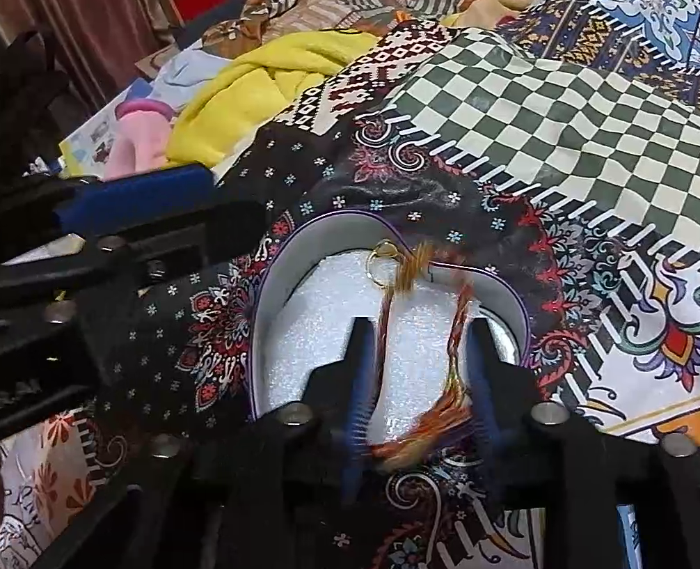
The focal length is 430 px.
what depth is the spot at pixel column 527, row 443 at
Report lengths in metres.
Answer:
0.073 metres
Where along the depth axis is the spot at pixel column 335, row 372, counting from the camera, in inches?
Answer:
4.0 inches
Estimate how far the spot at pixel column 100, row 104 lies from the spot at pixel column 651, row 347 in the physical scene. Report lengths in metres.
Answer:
1.784 metres
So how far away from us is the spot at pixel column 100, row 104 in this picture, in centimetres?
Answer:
135.9 centimetres
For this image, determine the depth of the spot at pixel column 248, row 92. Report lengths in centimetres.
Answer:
36.7 centimetres
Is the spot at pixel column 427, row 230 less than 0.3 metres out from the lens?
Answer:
Yes
